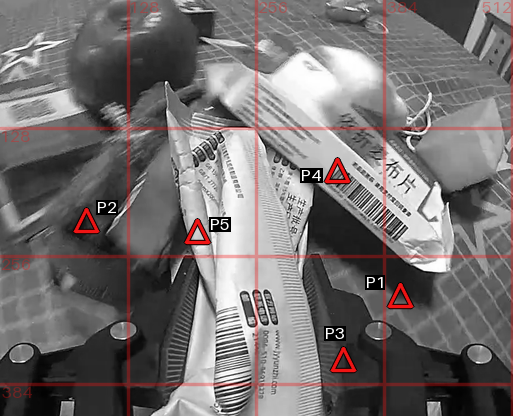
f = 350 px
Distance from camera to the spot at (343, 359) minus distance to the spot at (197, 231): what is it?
Approximately -2.8 centimeters.
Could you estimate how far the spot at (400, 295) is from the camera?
It's about 14.1 centimeters away.
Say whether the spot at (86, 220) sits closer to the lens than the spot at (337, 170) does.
yes
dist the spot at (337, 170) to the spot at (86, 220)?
roughly 9.3 centimeters
